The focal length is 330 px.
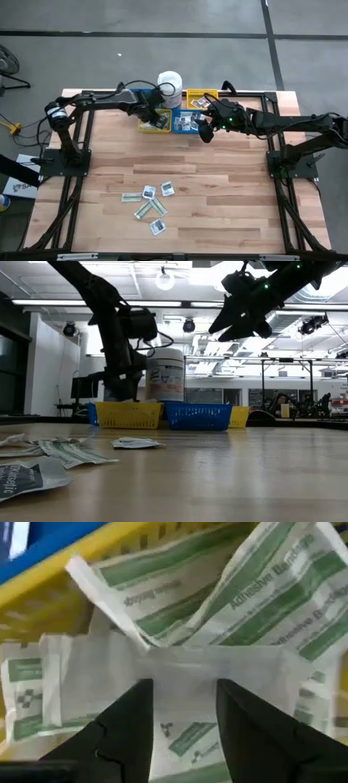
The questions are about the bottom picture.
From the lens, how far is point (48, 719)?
10.0cm

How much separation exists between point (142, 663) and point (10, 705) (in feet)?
0.140

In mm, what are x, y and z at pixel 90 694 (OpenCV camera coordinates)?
(-25, 13, 99)

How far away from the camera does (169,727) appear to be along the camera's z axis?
0.112 meters

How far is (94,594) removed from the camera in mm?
90

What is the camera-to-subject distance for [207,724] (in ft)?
0.372

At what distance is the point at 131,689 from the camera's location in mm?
94

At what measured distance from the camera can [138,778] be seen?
82 mm

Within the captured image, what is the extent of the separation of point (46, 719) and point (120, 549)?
0.057 metres

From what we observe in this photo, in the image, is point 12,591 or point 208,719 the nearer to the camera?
point 12,591

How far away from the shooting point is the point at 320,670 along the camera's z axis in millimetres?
112

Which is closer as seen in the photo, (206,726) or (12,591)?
(12,591)

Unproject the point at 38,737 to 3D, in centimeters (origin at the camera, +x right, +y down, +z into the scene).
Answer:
(-4.2, 2.6, 10.0)

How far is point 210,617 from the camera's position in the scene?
0.343ft

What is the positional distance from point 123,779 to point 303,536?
89 mm

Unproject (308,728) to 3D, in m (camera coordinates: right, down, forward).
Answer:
(0.028, 0.016, 0.072)

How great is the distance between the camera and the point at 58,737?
0.339 ft

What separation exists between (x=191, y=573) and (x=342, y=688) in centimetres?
9.2

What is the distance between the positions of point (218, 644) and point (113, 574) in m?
0.039

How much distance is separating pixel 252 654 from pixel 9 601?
75mm
